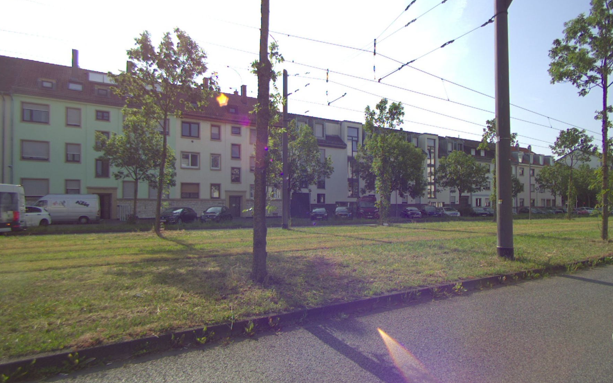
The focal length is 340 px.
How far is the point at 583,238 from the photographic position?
11.9 metres

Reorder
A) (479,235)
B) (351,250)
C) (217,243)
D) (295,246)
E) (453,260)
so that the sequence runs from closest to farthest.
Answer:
(453,260) < (351,250) < (295,246) < (217,243) < (479,235)

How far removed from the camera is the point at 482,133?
28584 mm

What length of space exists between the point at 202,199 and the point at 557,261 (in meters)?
33.2

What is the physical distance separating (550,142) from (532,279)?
36622 millimetres

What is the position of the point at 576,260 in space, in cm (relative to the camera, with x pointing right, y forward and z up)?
(624, 801, -154)

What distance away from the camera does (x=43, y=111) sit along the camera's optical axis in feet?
109

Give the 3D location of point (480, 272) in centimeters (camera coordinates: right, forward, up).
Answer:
(326, 643, -145)

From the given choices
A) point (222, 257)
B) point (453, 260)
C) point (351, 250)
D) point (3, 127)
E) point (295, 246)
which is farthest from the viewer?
point (3, 127)

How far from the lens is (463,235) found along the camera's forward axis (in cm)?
1286

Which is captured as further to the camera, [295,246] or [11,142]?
[11,142]

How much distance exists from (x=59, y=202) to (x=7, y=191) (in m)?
12.6

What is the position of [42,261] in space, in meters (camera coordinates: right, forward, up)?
(-5.63, 7.14, -1.43)

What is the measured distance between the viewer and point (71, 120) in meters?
30.5

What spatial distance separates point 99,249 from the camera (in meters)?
8.97

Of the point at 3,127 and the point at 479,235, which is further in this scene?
the point at 3,127

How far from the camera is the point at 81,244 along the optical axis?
391 inches

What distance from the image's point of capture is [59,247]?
9.28 meters

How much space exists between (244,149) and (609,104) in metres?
32.0

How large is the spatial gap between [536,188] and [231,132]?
5511 centimetres

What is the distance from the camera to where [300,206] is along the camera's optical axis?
141 ft

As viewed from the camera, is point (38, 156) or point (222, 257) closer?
point (222, 257)

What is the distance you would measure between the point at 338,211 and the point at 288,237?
21.1 meters
